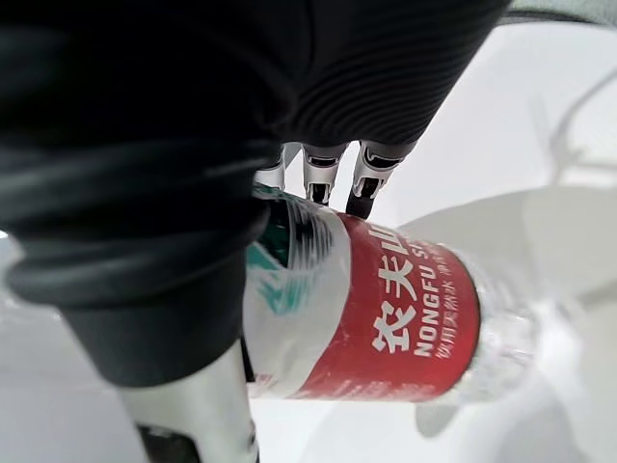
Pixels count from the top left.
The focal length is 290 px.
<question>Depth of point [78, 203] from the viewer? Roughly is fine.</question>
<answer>4 centimetres.</answer>
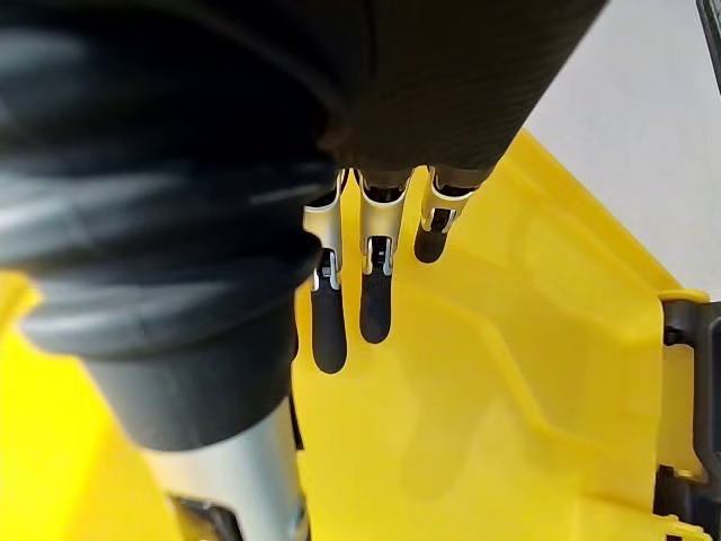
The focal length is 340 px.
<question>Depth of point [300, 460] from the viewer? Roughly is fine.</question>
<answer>15 centimetres.</answer>
